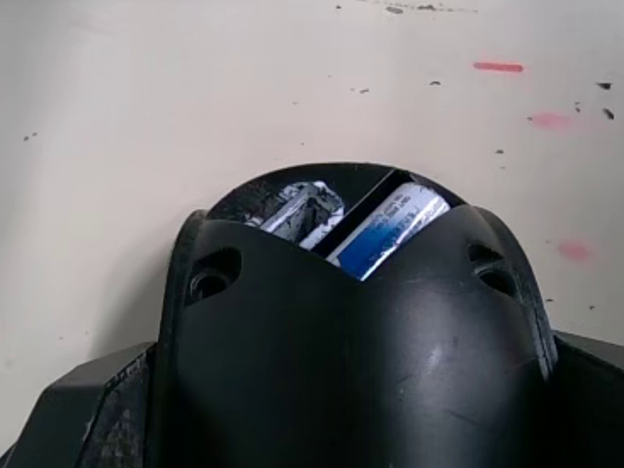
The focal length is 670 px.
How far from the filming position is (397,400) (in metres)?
0.08

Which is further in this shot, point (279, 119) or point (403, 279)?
point (279, 119)

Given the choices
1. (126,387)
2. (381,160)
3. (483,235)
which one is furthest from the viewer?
(381,160)

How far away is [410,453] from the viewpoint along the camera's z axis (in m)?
0.08

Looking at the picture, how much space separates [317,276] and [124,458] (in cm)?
3.6

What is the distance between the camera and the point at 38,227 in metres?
0.13

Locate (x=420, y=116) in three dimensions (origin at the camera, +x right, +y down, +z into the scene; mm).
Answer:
(24, -26, 150)

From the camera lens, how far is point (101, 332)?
11.5 centimetres

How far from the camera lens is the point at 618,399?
0.07 meters

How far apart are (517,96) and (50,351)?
113mm

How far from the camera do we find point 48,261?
0.408 ft

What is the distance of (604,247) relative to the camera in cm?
13.5

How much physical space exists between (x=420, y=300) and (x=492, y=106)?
7.6cm

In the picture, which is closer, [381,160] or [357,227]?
[357,227]

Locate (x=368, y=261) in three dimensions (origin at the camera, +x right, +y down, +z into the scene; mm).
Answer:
(8, 4, 97)

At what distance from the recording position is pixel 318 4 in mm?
171

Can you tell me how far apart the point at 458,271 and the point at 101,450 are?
0.180ft

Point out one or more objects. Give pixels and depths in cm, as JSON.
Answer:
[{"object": "battery", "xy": [390, 230], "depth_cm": 10.3}]
